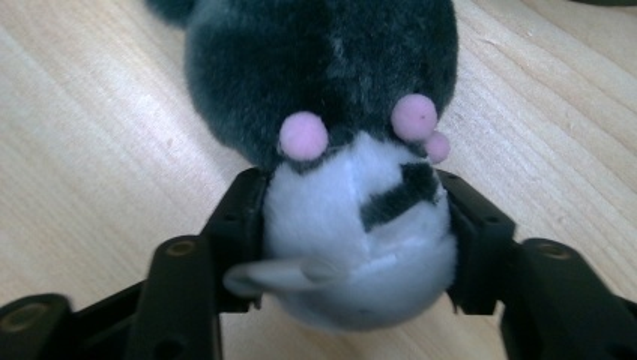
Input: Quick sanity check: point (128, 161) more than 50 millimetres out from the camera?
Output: Yes
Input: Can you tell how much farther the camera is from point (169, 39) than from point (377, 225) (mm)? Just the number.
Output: 43
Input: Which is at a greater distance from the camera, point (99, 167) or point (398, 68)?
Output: point (99, 167)
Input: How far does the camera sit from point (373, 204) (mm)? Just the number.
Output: 72
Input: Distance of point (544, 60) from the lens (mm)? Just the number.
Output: 114
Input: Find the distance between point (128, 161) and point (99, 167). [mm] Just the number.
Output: 11
